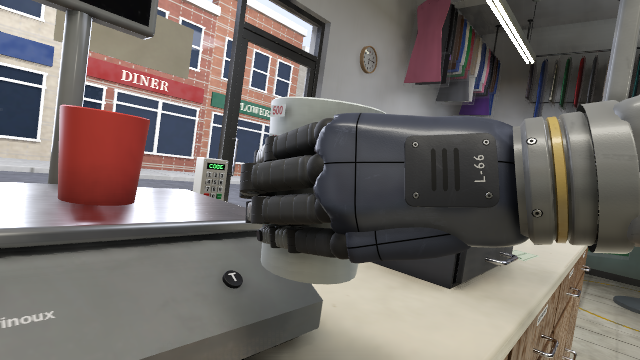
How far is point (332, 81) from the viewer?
142.33 inches

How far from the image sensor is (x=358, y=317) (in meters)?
0.416

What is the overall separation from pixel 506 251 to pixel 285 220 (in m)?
0.762

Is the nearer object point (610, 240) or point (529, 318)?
point (610, 240)

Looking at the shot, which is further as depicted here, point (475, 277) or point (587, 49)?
point (587, 49)

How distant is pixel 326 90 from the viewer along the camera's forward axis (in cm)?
356.5

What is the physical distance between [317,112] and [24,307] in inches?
8.21

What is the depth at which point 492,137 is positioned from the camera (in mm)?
158

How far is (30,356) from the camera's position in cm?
18.8

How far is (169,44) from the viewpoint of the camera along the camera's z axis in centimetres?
242.5

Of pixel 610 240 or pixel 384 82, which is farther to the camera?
pixel 384 82

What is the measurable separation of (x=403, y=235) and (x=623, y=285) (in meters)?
6.514

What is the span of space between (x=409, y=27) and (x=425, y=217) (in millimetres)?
5031

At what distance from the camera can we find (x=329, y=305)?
44.0 centimetres

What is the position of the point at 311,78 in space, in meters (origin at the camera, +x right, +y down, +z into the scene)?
(-0.085, -1.014, 3.492)

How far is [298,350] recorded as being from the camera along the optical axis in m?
0.325

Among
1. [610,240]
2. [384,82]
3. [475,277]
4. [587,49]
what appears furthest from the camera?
[587,49]

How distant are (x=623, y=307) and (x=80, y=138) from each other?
518.6cm

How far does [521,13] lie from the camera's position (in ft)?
18.190

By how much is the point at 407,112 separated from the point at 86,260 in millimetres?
4953

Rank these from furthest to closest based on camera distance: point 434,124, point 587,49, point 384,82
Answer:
point 587,49 → point 384,82 → point 434,124

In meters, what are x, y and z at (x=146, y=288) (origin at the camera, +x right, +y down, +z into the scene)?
(-0.128, 0.080, 0.257)

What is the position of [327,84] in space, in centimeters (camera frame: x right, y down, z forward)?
(7.6, -97.4, 356.4)
